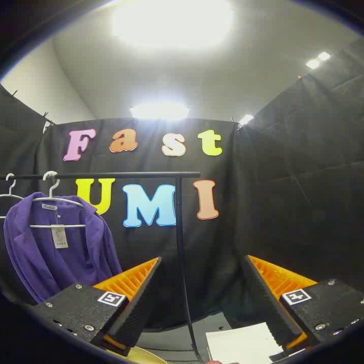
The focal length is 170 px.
**Question:** Kindly provide the distance between the point at <99, 133> and the point at <135, 106>. (Unit: meters) Format: JSON
**Answer:** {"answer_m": 2.17}

**Question:** What's the depth of the point at <246, 93> in this frame (meters)? Format: JSON
**Answer:** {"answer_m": 2.41}

**Question:** Tell me: the point at <203, 81> or the point at <135, 106>, which is nearer the camera? Format: JSON
**Answer:** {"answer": "point at <203, 81>"}

**Question:** Please report the distance between the lens and the point at <207, 300>. (Unit: meters) Format: JSON
**Answer:** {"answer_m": 1.02}

**Question:** The point at <74, 128> and the point at <259, 127>: which of them is farther from the lens? Format: JSON
**Answer:** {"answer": "point at <74, 128>"}

